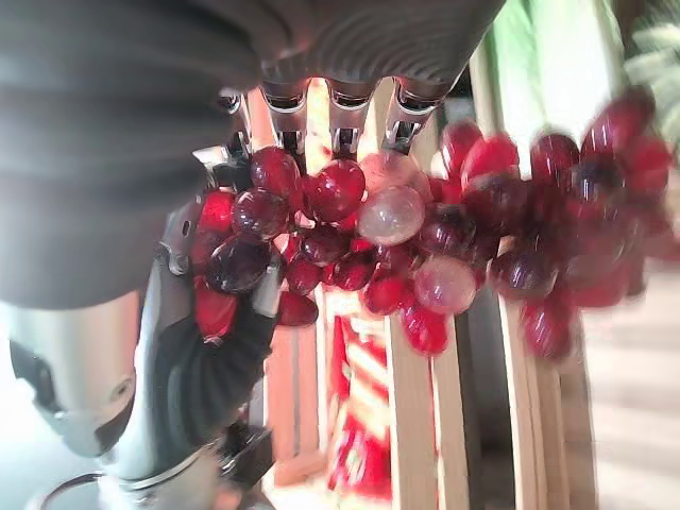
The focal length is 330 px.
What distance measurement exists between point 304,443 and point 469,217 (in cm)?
69.7

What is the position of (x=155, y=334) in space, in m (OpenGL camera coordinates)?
(-0.078, -0.031, -0.160)

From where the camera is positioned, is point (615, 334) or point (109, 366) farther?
point (615, 334)

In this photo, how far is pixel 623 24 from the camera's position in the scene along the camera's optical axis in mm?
382

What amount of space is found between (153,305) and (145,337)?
0.052 ft

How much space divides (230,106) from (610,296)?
152mm

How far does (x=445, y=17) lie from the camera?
65 millimetres

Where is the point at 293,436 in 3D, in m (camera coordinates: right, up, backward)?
(-0.058, -0.342, -0.693)

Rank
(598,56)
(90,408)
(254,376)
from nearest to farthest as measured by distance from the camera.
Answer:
1. (90,408)
2. (254,376)
3. (598,56)

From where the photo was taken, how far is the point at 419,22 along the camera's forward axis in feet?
0.214

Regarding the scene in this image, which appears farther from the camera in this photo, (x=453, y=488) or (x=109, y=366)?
(x=453, y=488)

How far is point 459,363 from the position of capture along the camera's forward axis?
1.483 ft

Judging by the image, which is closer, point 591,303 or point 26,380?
point 26,380

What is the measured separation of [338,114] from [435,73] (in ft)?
0.145

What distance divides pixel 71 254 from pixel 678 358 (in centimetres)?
61.8

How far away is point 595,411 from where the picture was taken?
477 mm

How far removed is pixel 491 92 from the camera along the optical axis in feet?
1.542

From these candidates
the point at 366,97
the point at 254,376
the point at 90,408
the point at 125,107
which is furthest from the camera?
the point at 254,376

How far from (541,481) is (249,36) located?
2.147 ft

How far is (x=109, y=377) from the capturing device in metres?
0.063

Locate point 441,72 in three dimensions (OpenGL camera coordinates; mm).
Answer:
(30, 50, -87)

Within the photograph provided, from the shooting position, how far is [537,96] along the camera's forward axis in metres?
0.430

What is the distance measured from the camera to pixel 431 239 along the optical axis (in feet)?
0.412
